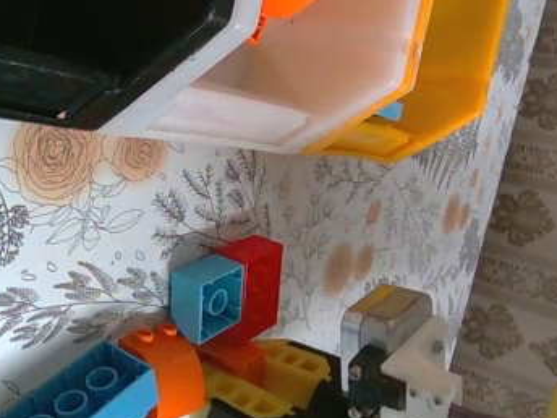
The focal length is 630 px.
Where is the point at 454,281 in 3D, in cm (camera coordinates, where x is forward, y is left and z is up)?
(68.5, -18.3, -7.5)

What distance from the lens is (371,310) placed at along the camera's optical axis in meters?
0.26

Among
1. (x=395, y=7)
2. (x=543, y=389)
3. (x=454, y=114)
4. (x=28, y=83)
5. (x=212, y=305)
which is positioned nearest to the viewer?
(x=28, y=83)

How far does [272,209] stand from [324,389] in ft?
0.34

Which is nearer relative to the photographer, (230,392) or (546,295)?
(230,392)

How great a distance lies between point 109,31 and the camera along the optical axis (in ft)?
0.61

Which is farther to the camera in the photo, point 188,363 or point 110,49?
point 188,363

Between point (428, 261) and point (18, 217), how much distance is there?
0.45 meters

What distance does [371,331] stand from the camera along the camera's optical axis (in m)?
0.25

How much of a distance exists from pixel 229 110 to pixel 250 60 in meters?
0.07

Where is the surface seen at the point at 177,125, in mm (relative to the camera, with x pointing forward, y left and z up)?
(228, 37, 31)

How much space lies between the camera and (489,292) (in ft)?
2.59

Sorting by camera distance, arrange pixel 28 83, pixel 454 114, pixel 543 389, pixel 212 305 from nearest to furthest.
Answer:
pixel 28 83 → pixel 212 305 → pixel 454 114 → pixel 543 389

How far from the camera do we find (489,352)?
786mm

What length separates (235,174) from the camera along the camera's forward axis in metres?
0.33

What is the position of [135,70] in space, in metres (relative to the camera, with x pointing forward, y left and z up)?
(0.182, 0.042, 0.041)

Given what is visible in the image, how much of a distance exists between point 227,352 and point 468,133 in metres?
0.38

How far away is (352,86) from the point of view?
278mm

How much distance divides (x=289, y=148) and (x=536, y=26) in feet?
1.73

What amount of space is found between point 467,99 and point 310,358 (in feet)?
0.56

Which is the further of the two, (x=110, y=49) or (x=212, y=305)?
(x=212, y=305)

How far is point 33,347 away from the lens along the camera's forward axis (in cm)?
24.4

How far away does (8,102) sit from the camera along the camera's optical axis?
0.568 ft
